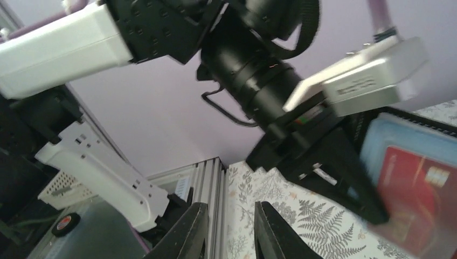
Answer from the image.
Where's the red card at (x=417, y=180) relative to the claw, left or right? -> right
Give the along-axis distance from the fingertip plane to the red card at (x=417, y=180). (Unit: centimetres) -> 4.5cm
